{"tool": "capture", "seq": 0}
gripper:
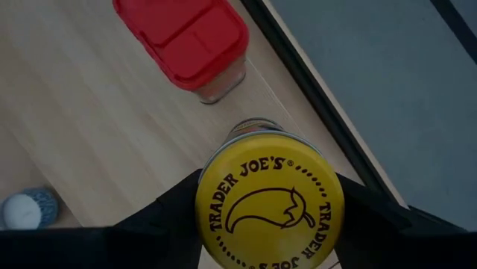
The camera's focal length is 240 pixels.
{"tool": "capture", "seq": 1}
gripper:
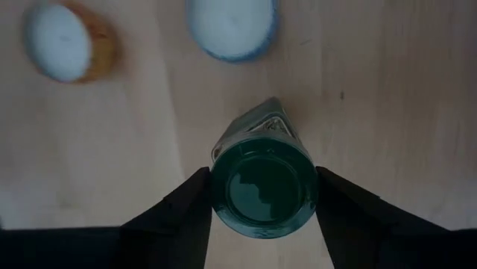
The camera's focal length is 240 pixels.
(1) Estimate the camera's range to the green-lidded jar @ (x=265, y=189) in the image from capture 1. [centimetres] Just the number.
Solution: 10.1
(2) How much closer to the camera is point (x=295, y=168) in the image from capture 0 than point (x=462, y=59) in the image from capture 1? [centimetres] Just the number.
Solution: 10.7
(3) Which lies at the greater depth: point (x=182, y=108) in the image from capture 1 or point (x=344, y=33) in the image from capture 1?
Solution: point (x=182, y=108) in the image from capture 1
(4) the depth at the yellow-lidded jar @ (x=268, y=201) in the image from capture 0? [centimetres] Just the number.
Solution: 7.3
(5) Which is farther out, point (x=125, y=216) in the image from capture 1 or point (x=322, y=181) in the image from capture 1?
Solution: point (x=125, y=216) in the image from capture 1
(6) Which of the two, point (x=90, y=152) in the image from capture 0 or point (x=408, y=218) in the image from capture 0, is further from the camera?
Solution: point (x=90, y=152) in the image from capture 0
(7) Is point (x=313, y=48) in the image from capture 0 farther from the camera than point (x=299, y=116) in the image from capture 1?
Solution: yes
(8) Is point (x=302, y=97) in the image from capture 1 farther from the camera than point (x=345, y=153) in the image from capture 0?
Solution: no
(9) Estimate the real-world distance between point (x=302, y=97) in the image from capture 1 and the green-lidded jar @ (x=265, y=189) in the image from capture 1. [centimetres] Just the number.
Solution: 12.3
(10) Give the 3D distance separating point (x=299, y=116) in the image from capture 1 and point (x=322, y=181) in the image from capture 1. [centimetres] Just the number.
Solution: 12.3
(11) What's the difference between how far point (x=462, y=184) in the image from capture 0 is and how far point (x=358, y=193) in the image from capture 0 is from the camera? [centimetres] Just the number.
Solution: 103.8
